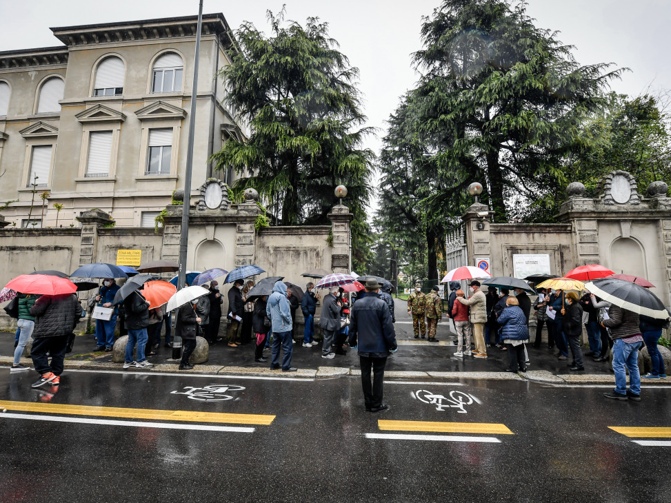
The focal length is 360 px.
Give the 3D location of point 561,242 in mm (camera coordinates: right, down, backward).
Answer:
(7825, -302, -12513)

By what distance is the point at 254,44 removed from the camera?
16.6 meters

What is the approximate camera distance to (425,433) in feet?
15.8

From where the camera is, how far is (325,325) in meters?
9.63

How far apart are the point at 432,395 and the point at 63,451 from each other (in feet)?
17.7

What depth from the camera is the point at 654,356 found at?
298 inches

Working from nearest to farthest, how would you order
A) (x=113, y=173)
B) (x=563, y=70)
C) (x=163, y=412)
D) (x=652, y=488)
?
(x=652, y=488), (x=163, y=412), (x=563, y=70), (x=113, y=173)

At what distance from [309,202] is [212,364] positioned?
445 inches

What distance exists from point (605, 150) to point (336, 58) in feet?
44.8

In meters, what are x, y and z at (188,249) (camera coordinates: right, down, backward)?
(-5.43, -0.07, -13.47)

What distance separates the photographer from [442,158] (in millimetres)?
16822

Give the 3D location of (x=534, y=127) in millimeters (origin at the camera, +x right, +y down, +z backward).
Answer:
(8447, -5246, -15251)

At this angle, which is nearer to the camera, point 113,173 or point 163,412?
point 163,412

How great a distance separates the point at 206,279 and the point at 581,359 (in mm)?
10085

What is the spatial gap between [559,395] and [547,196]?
12499 mm

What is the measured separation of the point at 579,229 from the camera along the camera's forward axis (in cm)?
1229

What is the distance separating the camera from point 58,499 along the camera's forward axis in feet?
10.6

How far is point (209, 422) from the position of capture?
513 centimetres

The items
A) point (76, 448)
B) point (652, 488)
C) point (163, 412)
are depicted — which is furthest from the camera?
point (163, 412)

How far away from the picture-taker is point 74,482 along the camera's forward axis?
139 inches

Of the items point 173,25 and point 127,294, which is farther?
point 173,25

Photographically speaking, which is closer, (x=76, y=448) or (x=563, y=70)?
(x=76, y=448)

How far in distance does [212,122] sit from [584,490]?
20378 mm
